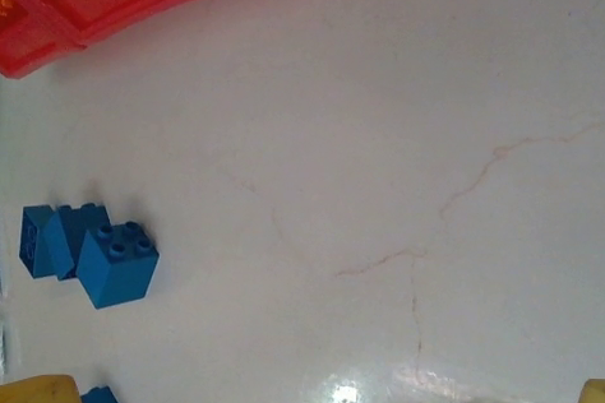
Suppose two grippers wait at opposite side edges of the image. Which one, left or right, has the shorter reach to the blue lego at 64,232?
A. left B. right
A. left
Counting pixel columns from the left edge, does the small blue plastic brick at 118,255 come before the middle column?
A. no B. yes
B. yes
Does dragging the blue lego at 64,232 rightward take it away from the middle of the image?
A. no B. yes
A. no
